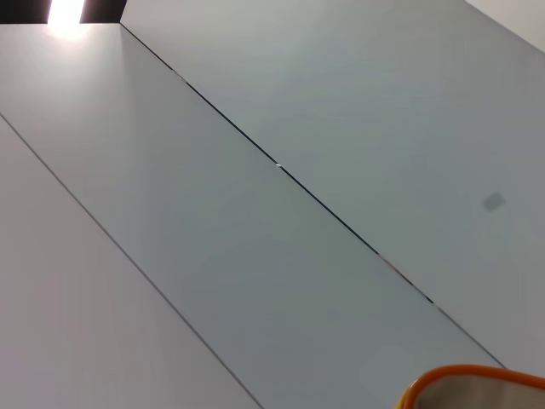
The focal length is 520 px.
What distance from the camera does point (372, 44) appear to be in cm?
86.9

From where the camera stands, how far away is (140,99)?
0.948 meters

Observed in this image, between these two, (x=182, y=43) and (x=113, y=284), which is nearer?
(x=113, y=284)

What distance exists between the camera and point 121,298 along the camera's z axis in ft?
2.135

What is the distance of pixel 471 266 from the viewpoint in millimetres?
835

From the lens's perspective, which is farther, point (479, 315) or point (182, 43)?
point (182, 43)

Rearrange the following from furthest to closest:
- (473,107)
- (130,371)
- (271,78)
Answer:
(271,78) → (473,107) → (130,371)

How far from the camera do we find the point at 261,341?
0.692 metres

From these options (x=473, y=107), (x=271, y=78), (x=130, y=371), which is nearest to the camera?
(x=130, y=371)

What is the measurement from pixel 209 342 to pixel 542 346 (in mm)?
514

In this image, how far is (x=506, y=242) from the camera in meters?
0.800

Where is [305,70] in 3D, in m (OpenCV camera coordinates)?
(0.069, -0.244, 0.930)

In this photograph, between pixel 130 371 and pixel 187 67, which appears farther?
pixel 187 67

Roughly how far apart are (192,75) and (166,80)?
0.053 m

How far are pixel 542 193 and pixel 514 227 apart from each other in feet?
0.210

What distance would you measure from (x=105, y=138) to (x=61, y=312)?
332 millimetres

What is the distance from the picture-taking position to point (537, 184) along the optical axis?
0.757 m

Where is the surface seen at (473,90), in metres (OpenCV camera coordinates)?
(0.306, -0.173, 0.778)

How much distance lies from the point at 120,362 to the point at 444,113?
1.921 feet

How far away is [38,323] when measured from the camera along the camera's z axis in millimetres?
584

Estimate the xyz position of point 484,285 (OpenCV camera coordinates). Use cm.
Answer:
(34.5, 12.4, 82.8)

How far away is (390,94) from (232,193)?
0.308 m

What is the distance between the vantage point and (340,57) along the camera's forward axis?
0.897 meters
